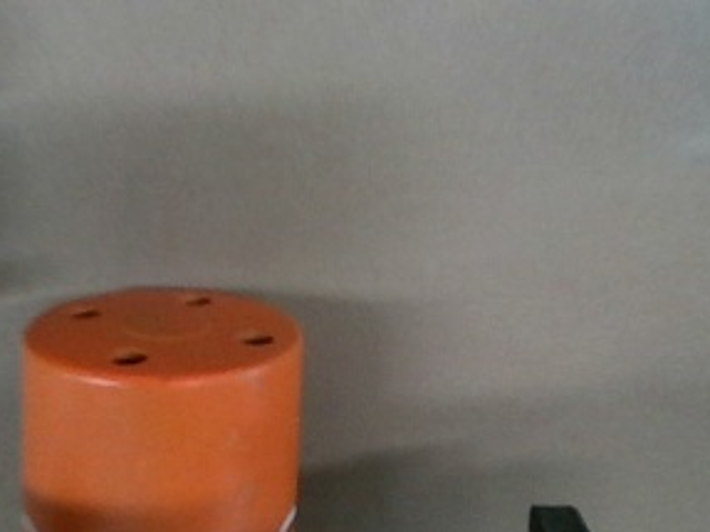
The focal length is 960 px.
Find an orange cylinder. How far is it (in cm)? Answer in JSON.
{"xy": [159, 392], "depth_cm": 12.9}
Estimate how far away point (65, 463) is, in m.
0.134
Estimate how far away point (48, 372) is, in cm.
13.5
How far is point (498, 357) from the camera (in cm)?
17.6
